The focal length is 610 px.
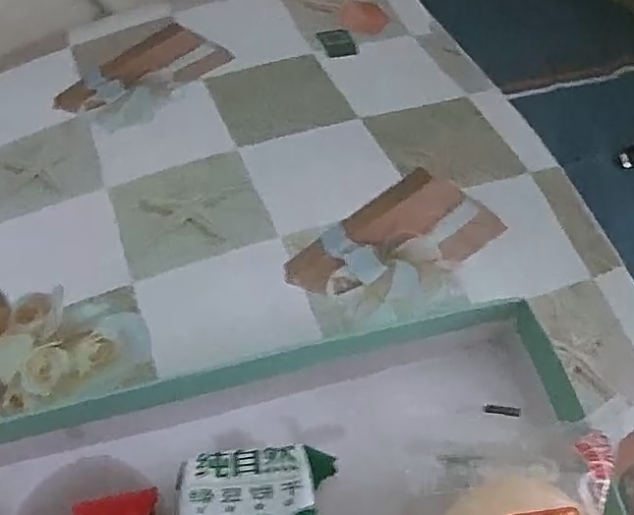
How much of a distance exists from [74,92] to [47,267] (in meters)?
0.124

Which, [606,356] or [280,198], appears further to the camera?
[280,198]

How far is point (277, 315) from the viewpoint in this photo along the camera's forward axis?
243 millimetres

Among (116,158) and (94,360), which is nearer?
(94,360)

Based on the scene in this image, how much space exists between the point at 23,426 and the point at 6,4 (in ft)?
0.940

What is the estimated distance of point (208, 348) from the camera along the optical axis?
0.763 feet

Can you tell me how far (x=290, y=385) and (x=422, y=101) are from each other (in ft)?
0.599

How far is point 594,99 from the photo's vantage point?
1.118 feet

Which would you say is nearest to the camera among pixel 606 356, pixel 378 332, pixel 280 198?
pixel 378 332

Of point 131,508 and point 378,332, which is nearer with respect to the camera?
point 131,508

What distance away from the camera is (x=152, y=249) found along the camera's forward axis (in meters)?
0.261

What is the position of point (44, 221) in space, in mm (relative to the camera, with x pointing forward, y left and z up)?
(270, 129, 21)

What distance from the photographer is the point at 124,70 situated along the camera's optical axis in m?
0.332

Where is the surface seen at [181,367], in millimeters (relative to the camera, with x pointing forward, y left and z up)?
(228, 52, -42)

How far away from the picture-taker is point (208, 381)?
0.664ft

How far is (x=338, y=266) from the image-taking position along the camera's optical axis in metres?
0.258

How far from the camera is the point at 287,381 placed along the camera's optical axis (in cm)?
21.6

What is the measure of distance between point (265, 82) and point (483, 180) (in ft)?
0.419

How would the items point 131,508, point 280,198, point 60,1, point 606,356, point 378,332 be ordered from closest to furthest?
point 131,508
point 378,332
point 606,356
point 280,198
point 60,1

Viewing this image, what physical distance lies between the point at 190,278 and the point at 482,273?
126mm

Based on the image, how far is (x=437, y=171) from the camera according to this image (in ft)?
0.958

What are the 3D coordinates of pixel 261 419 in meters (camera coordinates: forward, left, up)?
(0.215, 0.020, -0.059)
